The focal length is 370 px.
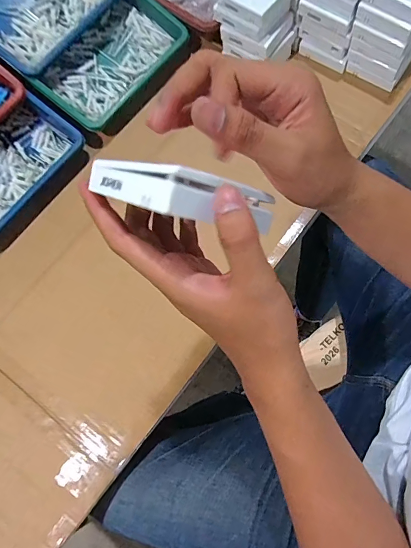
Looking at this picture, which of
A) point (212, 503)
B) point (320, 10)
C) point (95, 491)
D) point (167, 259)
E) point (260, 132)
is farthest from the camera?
point (320, 10)

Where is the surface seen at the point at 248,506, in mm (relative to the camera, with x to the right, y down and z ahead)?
(54, 276, 424)

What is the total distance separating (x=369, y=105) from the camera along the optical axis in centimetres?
59.1

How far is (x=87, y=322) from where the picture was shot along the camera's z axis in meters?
0.571

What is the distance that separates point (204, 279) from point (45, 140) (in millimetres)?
510

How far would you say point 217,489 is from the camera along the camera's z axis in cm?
45.4

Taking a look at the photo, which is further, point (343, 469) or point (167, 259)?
point (343, 469)

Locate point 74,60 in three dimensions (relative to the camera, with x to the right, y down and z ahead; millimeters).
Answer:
(-205, -345, 649)

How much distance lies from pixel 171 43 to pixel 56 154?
0.870 feet

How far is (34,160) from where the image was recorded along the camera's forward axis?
622mm

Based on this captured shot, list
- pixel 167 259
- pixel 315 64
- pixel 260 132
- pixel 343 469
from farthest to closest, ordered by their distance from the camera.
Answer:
pixel 315 64, pixel 343 469, pixel 167 259, pixel 260 132

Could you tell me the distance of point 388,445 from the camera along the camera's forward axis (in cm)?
35.4

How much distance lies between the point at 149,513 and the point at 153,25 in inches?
29.63

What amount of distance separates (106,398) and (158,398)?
0.234 feet

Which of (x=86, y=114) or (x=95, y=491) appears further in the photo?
(x=86, y=114)

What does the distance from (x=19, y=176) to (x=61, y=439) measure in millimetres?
391

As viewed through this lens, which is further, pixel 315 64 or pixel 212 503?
pixel 315 64

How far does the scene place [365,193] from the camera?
26.0 cm

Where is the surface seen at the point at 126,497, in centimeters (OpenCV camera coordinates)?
(-10.4, 31.0, 52.0)

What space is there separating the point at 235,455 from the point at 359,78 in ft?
2.027

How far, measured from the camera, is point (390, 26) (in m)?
0.509

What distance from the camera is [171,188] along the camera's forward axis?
192 mm

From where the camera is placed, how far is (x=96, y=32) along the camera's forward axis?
653 millimetres
